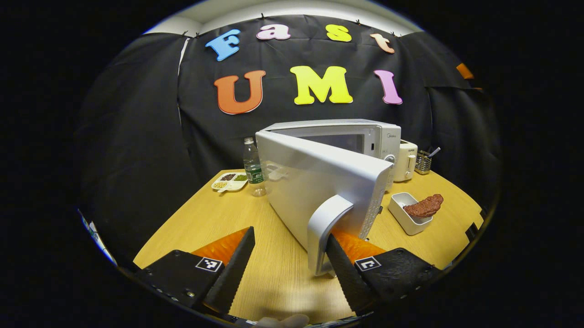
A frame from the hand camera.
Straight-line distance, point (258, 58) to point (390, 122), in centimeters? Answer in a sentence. In the real scene, point (258, 58) and point (390, 122) are separated by 91.2 centimeters, point to point.
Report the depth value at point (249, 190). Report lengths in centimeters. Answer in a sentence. Point (249, 190) has a depth from the camera of 51.7 centimeters.
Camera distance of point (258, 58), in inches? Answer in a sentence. Point (258, 58) appears at a camera distance of 23.6 inches.
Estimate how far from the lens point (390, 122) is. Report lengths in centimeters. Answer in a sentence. From where the picture was taken, point (390, 122) is about 72.1 centimeters away.
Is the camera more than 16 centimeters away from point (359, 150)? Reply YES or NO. YES
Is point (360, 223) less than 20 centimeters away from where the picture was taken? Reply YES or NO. YES
